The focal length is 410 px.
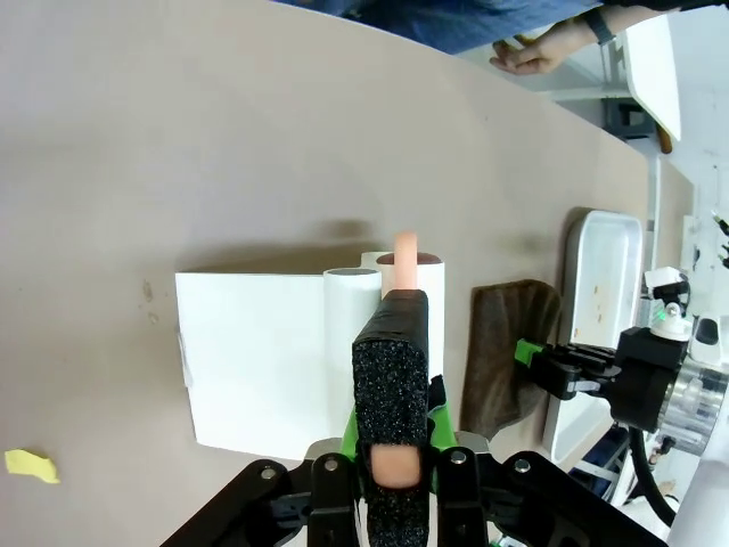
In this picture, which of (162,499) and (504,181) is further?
(504,181)

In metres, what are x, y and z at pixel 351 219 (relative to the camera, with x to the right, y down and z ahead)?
(-0.009, -0.040, 0.272)

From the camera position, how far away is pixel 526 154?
0.396m

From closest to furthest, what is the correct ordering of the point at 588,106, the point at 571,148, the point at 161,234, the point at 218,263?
the point at 161,234, the point at 218,263, the point at 571,148, the point at 588,106

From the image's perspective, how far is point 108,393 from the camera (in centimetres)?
18.8

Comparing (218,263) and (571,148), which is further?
(571,148)

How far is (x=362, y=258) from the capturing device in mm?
265

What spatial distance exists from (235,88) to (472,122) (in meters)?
0.212

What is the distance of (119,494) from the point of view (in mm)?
194

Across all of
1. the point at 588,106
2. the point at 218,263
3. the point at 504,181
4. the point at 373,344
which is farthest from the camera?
the point at 588,106

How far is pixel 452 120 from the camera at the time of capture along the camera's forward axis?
1.045 feet

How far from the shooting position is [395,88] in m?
0.278

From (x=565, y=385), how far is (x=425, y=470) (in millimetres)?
279

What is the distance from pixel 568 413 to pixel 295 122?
58.7 centimetres

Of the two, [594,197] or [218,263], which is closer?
[218,263]

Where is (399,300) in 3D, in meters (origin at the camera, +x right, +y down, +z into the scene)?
(0.013, 0.008, 0.151)

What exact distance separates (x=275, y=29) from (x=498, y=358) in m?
0.350

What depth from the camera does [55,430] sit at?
0.553 ft

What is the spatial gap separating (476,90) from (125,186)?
295 millimetres

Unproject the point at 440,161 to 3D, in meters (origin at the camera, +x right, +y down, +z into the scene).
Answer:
(0.060, -0.094, 0.316)

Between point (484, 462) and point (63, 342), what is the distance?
0.655 feet

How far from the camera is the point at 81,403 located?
17.8 centimetres

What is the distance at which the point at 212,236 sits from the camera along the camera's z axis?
8.49 inches
